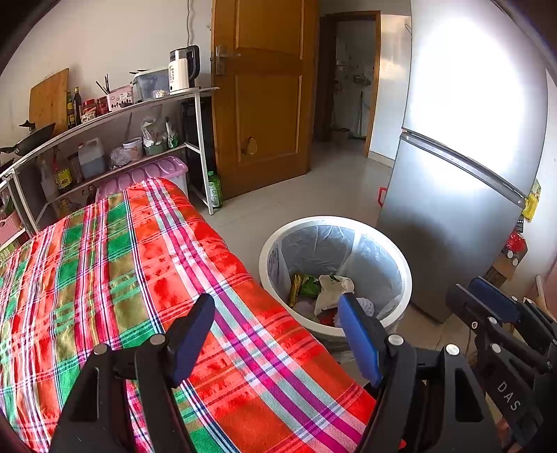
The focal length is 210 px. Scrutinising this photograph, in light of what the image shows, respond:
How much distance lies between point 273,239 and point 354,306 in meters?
0.257

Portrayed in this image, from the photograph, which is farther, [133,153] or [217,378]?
[133,153]

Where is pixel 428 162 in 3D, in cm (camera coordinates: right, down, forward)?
(46.7, -23.8, 50.2)

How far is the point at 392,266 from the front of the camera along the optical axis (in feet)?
1.076

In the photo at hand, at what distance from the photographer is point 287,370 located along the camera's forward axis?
15.3cm

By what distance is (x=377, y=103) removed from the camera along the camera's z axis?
6.015 feet

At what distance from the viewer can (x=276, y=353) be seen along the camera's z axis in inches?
6.50

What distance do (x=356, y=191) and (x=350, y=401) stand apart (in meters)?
1.596

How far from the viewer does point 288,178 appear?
62.98 inches

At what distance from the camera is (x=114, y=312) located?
0.179 m

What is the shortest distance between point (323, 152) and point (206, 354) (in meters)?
2.440

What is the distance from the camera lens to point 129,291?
203mm

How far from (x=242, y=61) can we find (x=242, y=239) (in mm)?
1007

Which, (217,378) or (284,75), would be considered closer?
(217,378)

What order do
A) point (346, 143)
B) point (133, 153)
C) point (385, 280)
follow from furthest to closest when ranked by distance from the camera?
point (346, 143)
point (133, 153)
point (385, 280)

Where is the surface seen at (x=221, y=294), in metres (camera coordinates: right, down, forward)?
(-0.055, 0.055, 0.210)

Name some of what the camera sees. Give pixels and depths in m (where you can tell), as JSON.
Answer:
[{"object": "silver fridge", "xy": [470, 174]}, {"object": "white round trash bin", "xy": [404, 268], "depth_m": 0.295}, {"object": "wooden door", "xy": [265, 97], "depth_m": 1.105}, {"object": "metal shelf", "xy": [135, 107], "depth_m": 0.665}]

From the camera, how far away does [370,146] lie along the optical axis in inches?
86.29
